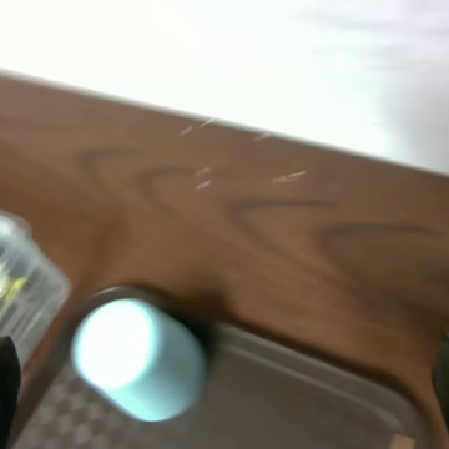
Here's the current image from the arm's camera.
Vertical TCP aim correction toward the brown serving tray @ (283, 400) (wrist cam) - down
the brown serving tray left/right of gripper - right
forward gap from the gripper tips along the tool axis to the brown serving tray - 14.6 cm
